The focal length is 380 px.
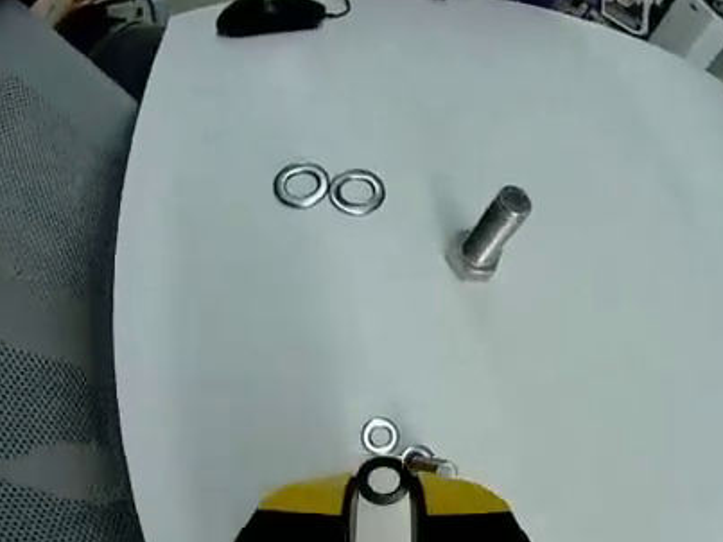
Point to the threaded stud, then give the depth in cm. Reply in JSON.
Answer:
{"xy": [492, 232], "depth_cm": 18.6}

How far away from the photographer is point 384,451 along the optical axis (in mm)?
179

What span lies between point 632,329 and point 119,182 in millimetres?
408

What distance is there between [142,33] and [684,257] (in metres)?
1.02

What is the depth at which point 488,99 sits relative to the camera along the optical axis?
30.1cm

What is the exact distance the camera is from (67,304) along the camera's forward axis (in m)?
0.20

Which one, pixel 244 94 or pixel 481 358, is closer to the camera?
pixel 481 358

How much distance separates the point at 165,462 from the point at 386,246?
0.588 ft

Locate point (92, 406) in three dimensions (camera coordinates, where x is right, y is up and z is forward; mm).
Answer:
(-174, -82, 186)

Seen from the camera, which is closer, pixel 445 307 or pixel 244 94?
pixel 445 307

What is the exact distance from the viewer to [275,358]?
0.20 metres

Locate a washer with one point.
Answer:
(384, 480)

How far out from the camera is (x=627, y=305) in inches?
8.91

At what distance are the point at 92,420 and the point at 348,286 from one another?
0.19 m

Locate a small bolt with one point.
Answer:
(418,462)

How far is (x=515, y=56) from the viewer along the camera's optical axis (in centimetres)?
34.5

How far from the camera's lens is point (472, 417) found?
189 mm

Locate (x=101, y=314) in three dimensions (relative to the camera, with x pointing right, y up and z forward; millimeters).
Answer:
(-181, -26, 218)

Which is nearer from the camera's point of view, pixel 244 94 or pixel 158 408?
pixel 158 408

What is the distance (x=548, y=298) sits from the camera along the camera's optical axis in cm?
22.2
